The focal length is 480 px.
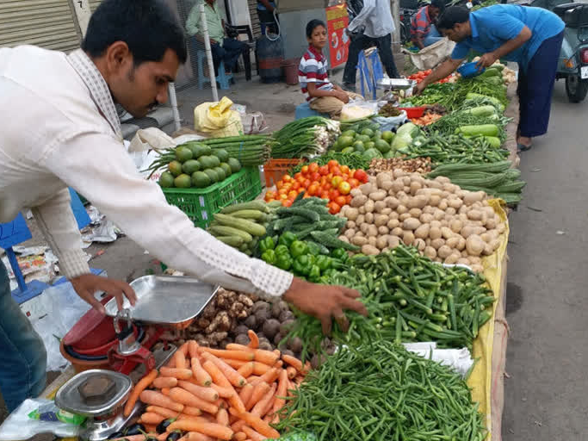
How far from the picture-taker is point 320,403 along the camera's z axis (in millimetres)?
2218

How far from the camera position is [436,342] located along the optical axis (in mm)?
2699

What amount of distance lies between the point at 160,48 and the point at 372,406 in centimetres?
170

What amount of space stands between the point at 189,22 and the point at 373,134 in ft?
18.2

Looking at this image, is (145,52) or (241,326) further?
(241,326)

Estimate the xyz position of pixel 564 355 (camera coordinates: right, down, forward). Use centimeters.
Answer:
(205, 102, 357)

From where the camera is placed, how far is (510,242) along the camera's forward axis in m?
5.13

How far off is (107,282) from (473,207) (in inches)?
113

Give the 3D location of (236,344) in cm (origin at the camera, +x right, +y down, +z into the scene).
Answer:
(-33, 71, 278)

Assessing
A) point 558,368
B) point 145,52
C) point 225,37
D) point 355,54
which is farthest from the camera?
point 225,37

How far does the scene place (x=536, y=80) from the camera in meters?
6.71

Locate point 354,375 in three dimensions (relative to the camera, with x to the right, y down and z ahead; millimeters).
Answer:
(291, 749, 2301)

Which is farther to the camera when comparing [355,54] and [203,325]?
[355,54]

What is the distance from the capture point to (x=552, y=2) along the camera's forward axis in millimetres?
10599

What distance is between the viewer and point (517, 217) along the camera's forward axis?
5.62m

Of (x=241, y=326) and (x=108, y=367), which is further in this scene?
(x=241, y=326)

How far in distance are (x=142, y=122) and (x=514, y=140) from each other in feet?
19.8

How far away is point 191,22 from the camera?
9.43 metres

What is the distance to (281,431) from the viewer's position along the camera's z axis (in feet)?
7.61

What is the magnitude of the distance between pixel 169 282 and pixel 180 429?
0.81m

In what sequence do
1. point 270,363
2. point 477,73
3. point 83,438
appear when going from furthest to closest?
point 477,73 → point 270,363 → point 83,438

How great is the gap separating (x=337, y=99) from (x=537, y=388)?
448 centimetres

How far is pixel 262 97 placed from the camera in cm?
1117
